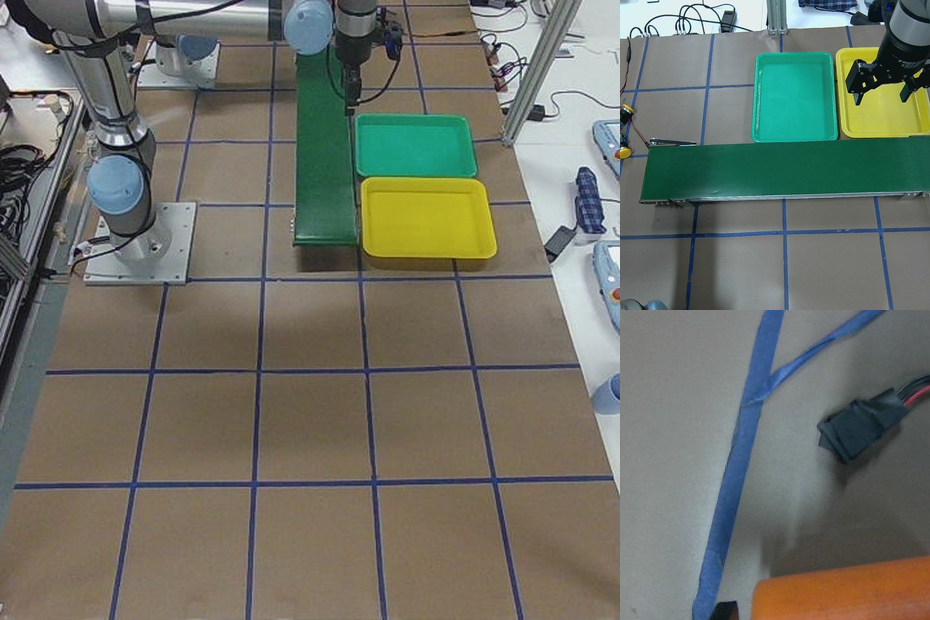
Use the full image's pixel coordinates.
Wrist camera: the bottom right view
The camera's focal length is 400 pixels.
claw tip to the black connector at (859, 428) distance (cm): 7
